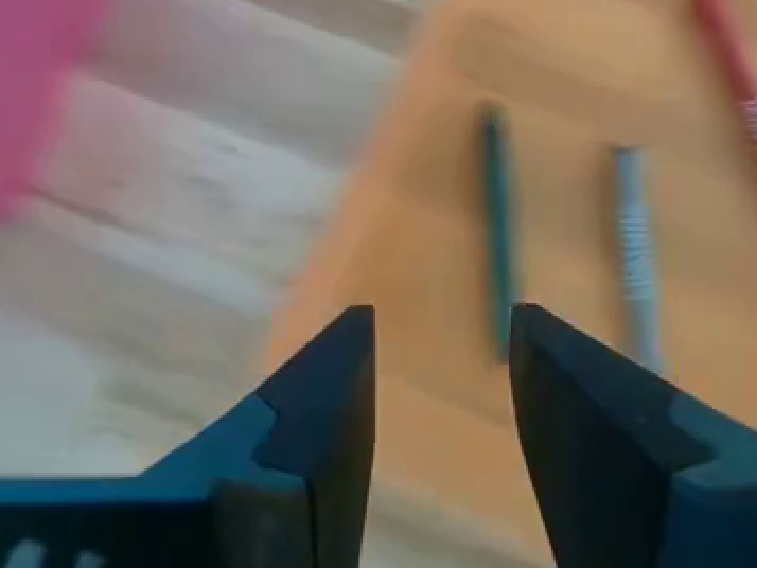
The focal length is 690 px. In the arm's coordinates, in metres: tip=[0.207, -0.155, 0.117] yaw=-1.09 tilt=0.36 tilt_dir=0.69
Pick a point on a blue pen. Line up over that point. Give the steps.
Blue pen: pixel (635, 232)
Going straight down, the gripper lands at: (445, 267)
Gap right in the image ≈ 0.064 m
Gap up in the image ≈ 0.013 m
Image right, in the arm's axes = (cos(yaw), sin(yaw)) = (cos(-1.09), sin(-1.09)) = (0.462, -0.887)
Image up, in the arm's axes = (-sin(yaw), cos(yaw)) = (0.887, 0.462)
Move = gap right × image right + gap up × image up = 0.064 × (0.462, -0.887) + 0.013 × (0.887, 0.462) = (0.041, -0.051) m
Target = tip + move = (0.207, -0.155) + (0.041, -0.051) = (0.248, -0.206) m
Length of the move = √(0.041² + (-0.051)²) = 0.065 m
Lined up before moving (within 0.02 m)? 0.065 ≥ 0.02, so no
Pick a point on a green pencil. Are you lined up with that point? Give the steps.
Green pencil: pixel (493, 121)
Going straight down, the gripper lands at: (445, 267)
Gap right in the image ≈ 0.016 m
Gap up in the image ≈ 0.049 m
Image right, in the arm's axes = (cos(yaw), sin(yaw)) = (cos(-1.09), sin(-1.09)) = (0.462, -0.887)
Image up, in the arm's axes = (-sin(yaw), cos(yaw)) = (0.887, 0.462)
Move = gap right × image right + gap up × image up = 0.016 × (0.462, -0.887) + 0.049 × (0.887, 0.462) = (0.051, 0.008) m
Target = tip + move = (0.207, -0.155) + (0.051, 0.008) = (0.258, -0.147) m
Length of the move = √(0.051² + 0.008²) = 0.052 m
Lined up (within 0.02 m)? 0.052 ≥ 0.02, so no
